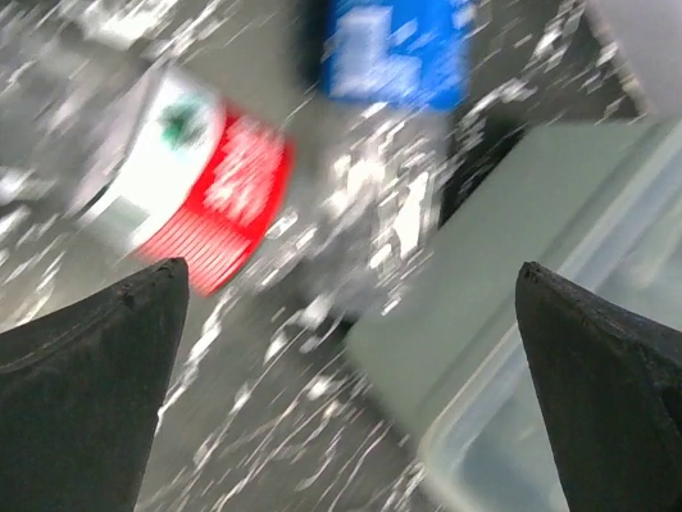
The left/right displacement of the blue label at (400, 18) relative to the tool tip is 2 cm right.
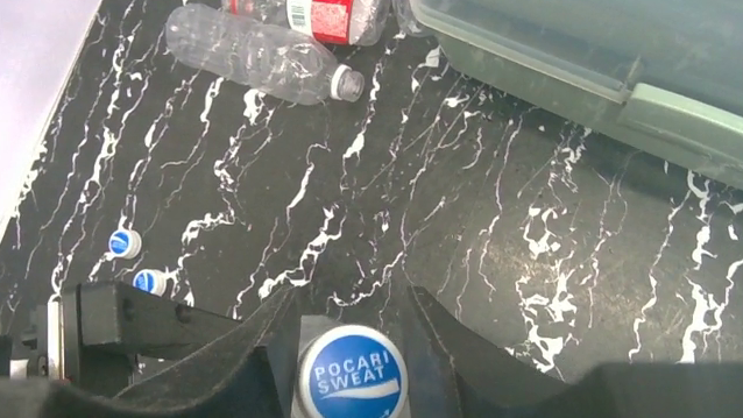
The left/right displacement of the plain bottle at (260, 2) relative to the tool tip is 9 cm left.
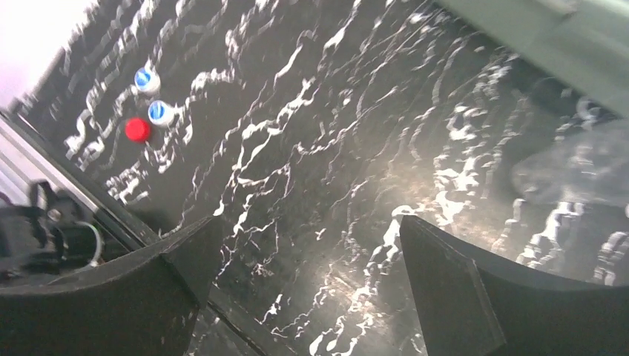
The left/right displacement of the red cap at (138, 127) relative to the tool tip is 24 cm left.
